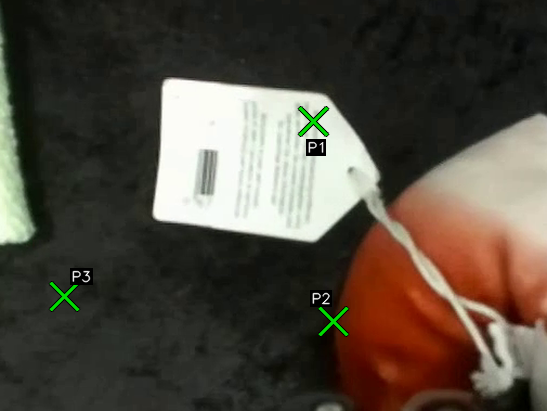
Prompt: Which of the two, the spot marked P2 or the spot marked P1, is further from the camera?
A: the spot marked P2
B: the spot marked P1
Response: A

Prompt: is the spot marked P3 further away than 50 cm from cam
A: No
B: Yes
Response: A

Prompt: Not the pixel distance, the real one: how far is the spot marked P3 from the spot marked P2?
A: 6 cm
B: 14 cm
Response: A

